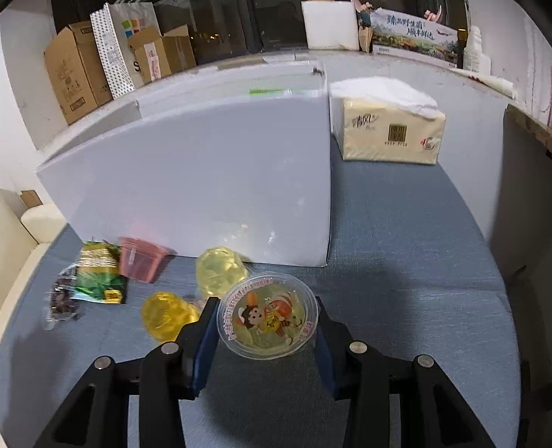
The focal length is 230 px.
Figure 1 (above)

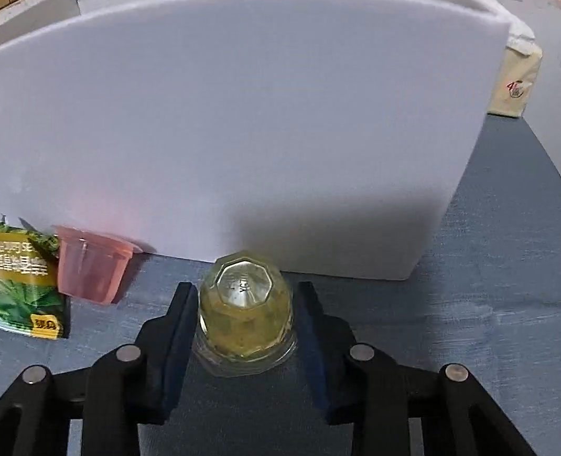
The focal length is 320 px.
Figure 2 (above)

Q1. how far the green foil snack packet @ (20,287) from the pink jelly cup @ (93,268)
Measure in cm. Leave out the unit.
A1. 4.6

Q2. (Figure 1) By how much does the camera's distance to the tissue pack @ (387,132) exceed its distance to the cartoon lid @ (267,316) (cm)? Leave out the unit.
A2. 13.8

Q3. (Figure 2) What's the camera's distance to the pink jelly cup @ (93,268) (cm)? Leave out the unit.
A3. 13.0

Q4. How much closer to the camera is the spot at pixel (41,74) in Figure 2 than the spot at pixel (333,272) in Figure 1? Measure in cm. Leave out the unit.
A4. 9.2

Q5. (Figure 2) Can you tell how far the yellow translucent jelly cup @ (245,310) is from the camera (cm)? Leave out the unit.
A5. 10.7

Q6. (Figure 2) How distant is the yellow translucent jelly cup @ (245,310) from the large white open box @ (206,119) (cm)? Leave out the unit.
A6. 6.3

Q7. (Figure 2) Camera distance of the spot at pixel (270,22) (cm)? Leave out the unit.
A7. 6.0

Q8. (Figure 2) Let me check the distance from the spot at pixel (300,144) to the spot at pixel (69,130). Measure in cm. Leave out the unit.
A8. 7.8

